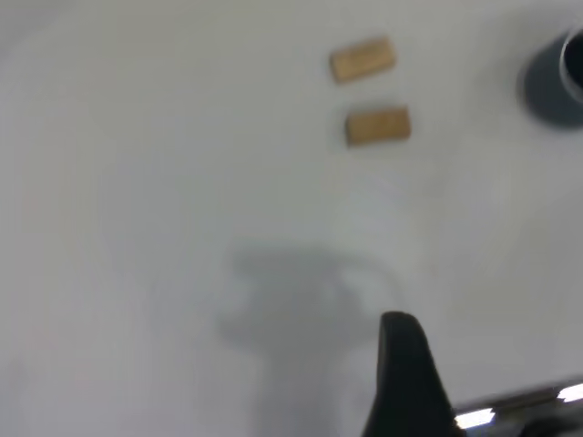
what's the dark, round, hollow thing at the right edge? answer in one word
cup
Are the camera and the spot @ x=377, y=125 separated by more than 100 centimetres?
no
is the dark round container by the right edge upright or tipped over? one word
upright
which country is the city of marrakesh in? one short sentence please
marrakesh is in morocco.
Are the camera and the flat block @ x=363, y=59 separated by more than 30 centimetres?
yes
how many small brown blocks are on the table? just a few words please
two brown blocks
